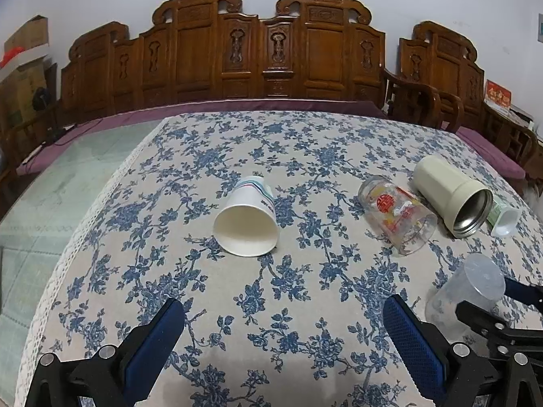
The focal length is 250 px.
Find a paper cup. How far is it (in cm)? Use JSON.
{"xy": [245, 228], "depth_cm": 26.0}
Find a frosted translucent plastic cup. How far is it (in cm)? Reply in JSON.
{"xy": [478, 279], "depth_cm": 16.5}
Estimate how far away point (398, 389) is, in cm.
17.1
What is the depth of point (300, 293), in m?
0.247
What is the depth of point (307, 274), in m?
0.265
